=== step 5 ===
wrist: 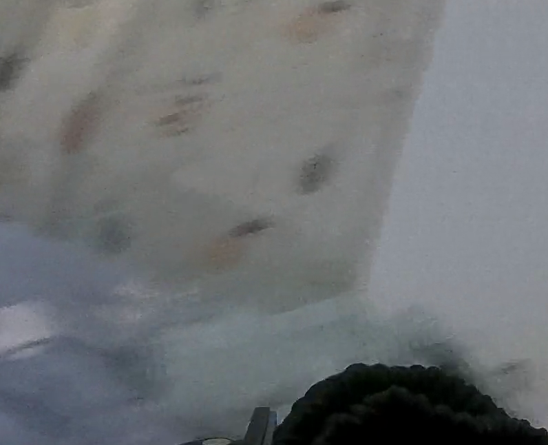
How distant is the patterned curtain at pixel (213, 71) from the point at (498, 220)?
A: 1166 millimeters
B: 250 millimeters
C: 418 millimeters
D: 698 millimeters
D
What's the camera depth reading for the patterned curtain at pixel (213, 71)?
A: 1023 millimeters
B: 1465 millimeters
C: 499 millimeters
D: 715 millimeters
A
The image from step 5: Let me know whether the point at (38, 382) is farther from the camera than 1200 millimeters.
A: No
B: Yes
A
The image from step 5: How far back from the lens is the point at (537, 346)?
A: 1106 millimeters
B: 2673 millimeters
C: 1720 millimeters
A
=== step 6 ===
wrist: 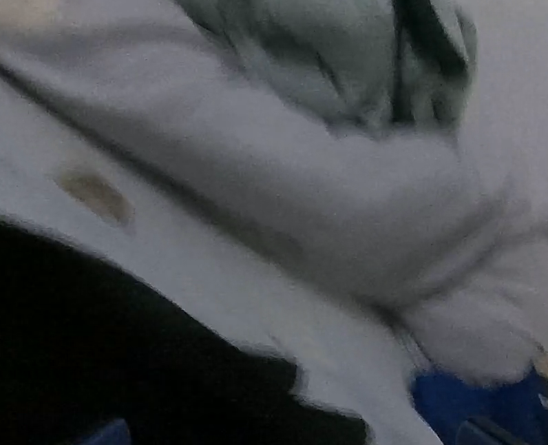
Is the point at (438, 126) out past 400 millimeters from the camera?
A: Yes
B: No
A
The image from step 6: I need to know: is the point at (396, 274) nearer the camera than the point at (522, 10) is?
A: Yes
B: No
A
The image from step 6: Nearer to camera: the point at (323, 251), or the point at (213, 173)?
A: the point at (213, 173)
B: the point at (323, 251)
A
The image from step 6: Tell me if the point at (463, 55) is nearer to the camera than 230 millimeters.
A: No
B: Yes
A
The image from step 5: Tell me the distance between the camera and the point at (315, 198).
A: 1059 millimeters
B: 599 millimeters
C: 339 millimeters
A
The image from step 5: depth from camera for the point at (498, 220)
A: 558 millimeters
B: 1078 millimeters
B
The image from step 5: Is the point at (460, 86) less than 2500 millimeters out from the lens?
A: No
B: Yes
B
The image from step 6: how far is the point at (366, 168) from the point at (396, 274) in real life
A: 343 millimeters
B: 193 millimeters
B
